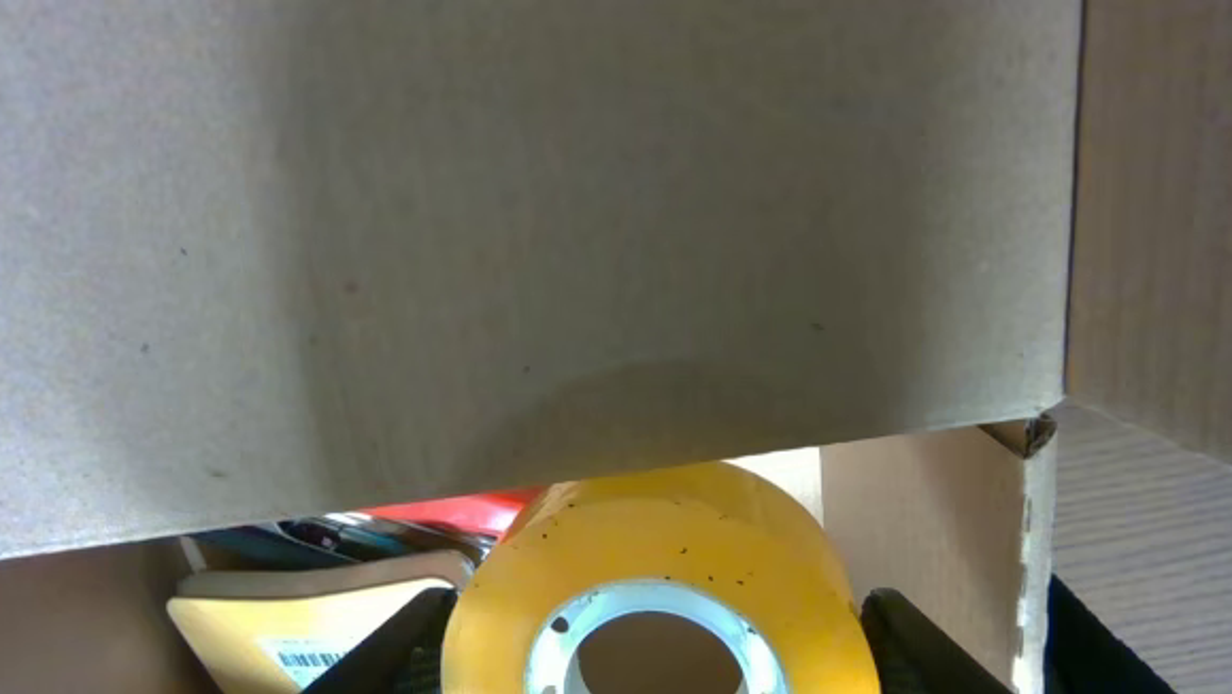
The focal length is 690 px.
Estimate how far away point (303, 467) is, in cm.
8.1
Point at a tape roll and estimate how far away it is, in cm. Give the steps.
Pixel: (684, 543)
Opposite edges: (454, 615), (854, 615)
Span in pixels = 854 - 454 = 400 px
Real span ≈ 4.4 cm
Distance from the camera = focal length * real span / span in pixels = 690 * 4.4 / 400 = 7.6 cm
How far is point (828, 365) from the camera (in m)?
0.081
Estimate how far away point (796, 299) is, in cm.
7.8
